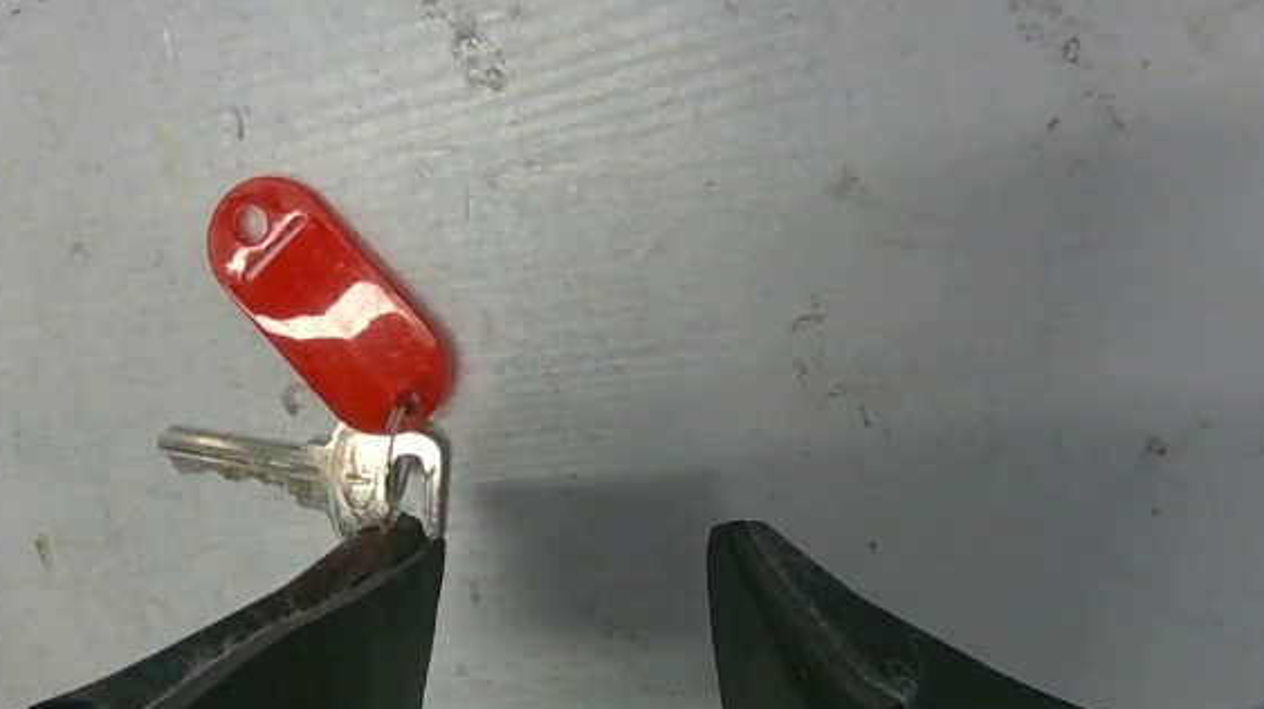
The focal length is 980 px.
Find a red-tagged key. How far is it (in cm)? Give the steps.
Position in the image: (299, 277)
Edges: (229, 192), (425, 420)
Span in the image = √((425 - 229)² + (420 - 192)²) = 301 px
Real span ≈ 4.9 cm
Distance from the camera = focal length · real span / span in the image = 980 · 4.9 / 301 = 16.0 cm
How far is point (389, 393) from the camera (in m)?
0.161
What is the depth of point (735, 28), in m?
0.142
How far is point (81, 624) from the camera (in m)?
0.186
